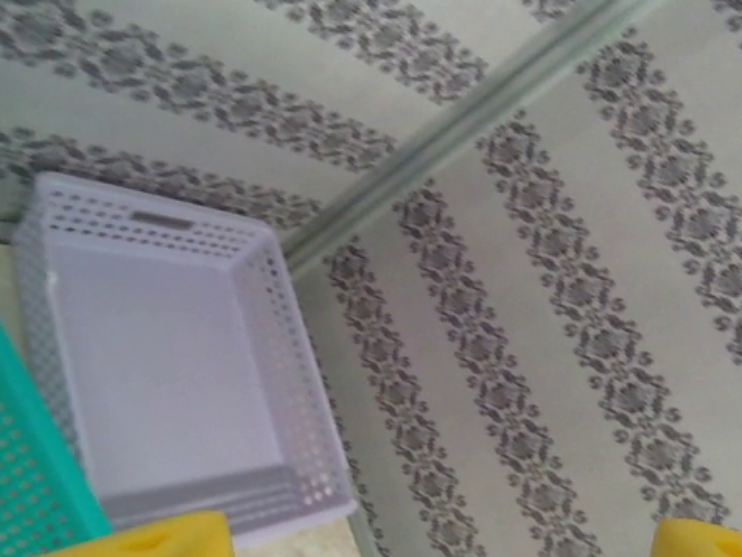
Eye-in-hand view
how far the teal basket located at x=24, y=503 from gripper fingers 420 millimeters
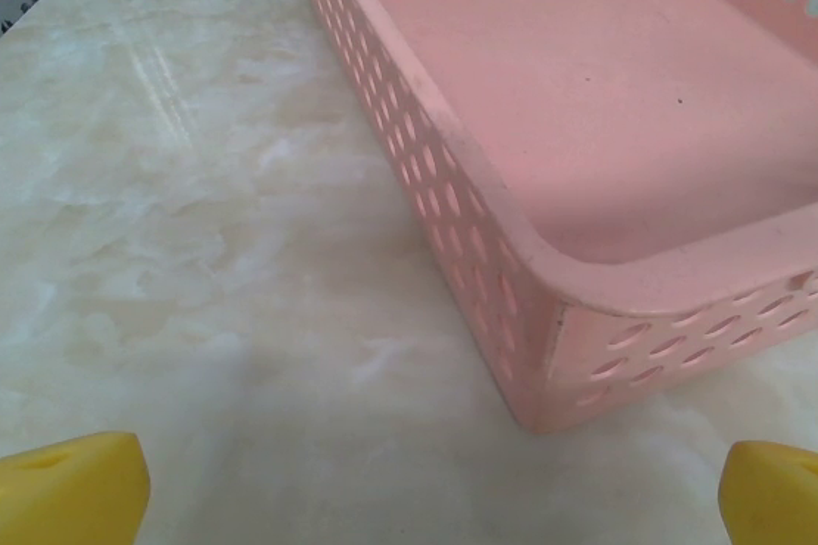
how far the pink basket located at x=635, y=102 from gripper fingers 194 millimeters
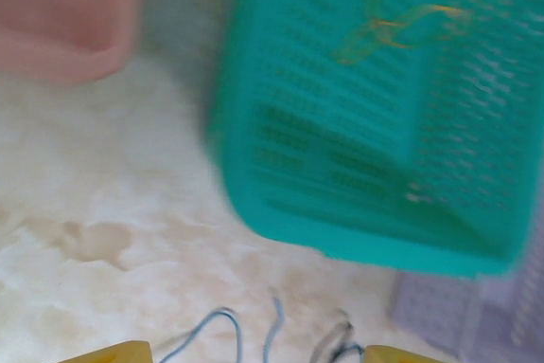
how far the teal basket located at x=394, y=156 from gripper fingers 293 millimeters
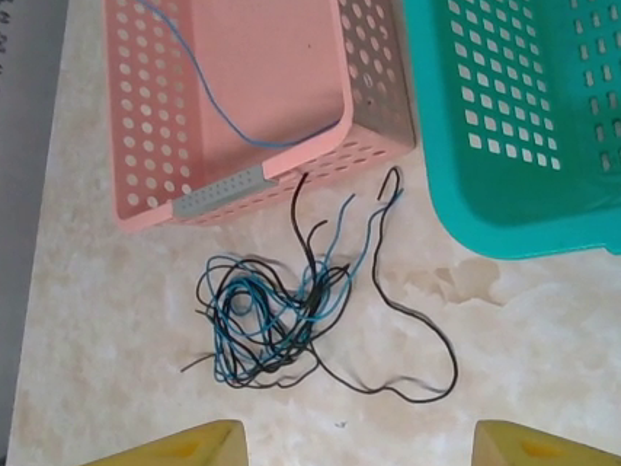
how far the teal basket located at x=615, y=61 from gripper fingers 267 millimeters
